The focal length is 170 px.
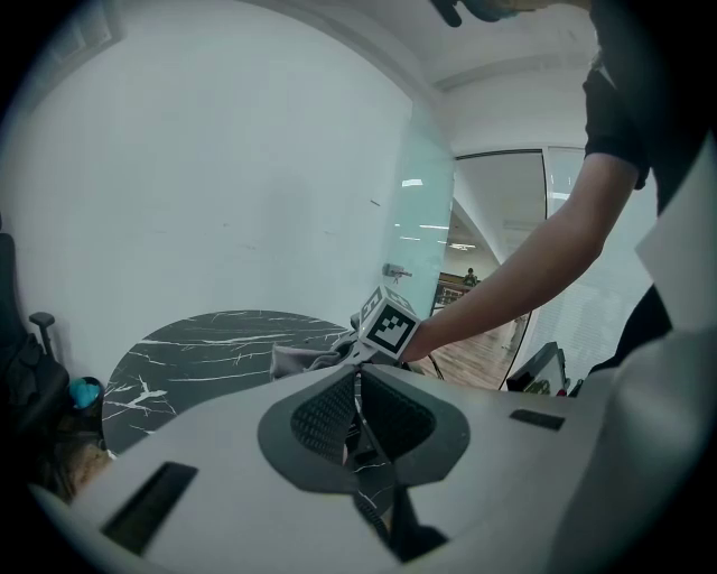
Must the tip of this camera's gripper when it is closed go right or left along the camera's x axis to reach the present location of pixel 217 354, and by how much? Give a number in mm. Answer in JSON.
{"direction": "left", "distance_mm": 389}

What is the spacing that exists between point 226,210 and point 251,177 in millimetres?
175

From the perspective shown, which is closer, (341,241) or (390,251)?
(341,241)

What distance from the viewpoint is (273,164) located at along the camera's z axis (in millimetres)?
622

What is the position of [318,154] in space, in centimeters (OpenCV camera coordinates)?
(-19.8, -66.0, 72.3)

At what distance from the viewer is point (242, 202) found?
1.948 feet

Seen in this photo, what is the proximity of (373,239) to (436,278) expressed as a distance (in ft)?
3.04

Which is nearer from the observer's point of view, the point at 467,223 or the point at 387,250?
the point at 387,250

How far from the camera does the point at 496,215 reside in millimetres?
2225

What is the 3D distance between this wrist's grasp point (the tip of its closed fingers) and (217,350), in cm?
50.4

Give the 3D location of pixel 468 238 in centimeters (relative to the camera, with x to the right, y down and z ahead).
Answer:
(244.2, -101.4, 327.1)

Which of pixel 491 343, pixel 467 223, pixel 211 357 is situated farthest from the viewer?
pixel 491 343

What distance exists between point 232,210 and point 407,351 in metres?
0.80

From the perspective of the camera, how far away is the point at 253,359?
40.2 centimetres

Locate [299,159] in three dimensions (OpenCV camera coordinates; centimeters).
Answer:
(-27.8, -59.7, 68.0)

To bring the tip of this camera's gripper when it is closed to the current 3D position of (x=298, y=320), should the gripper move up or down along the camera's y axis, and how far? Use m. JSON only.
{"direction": "down", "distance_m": 0.107}

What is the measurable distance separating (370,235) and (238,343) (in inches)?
34.62

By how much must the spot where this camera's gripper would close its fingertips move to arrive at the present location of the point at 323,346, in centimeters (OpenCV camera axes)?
(-12.9, 16.6, 45.4)

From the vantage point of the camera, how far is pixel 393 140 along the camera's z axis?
0.95 meters

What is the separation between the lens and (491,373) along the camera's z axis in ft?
6.73

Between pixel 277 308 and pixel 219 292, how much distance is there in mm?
278

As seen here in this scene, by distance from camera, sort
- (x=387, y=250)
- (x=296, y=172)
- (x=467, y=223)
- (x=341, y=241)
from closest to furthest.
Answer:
(x=296, y=172) < (x=341, y=241) < (x=387, y=250) < (x=467, y=223)

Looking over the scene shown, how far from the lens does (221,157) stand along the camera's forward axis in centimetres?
48.2

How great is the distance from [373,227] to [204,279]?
3.067ft

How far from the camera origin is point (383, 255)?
112.1cm

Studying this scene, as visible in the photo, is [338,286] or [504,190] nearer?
[338,286]

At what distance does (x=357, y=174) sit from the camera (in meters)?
0.88
